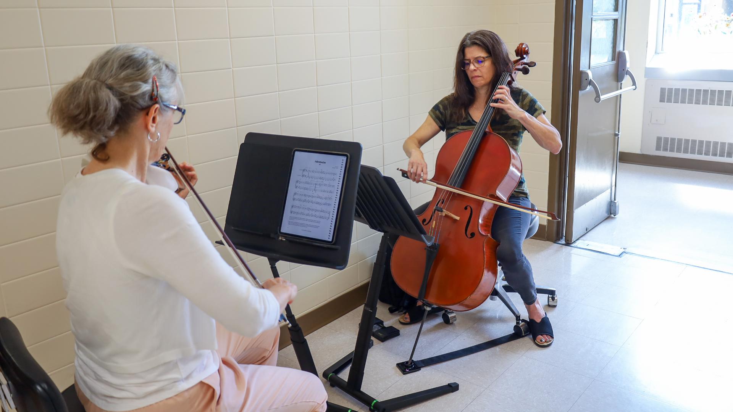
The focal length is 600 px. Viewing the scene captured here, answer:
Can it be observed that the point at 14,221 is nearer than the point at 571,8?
Yes

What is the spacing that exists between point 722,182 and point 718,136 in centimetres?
43

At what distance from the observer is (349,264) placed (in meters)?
2.70

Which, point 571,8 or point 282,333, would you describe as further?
point 571,8

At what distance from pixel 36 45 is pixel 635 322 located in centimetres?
236

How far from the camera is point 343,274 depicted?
8.76 feet

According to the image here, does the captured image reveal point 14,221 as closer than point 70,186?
No

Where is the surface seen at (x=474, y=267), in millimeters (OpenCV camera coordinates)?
(364, 206, 2031)

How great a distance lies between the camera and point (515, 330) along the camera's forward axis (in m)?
2.42

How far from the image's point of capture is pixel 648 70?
494 centimetres

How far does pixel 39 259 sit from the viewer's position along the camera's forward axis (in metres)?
1.68

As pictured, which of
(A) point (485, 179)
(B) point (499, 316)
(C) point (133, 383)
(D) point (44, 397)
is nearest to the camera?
(D) point (44, 397)

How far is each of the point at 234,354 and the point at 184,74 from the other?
3.01 ft

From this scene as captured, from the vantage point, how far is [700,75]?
4.72m

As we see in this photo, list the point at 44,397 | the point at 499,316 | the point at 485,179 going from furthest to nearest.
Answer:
the point at 499,316
the point at 485,179
the point at 44,397

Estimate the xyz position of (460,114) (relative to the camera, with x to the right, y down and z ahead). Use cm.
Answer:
(39, -37, 247)

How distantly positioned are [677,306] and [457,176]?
127 cm

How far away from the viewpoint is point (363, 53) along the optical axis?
2.55 m

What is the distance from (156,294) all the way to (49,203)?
0.78 meters

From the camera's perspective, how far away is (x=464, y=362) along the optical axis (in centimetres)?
228

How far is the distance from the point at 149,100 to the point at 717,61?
196 inches

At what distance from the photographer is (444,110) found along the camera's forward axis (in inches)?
99.3

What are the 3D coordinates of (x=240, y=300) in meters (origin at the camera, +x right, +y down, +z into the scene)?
(-0.23, 0.17, 1.10)
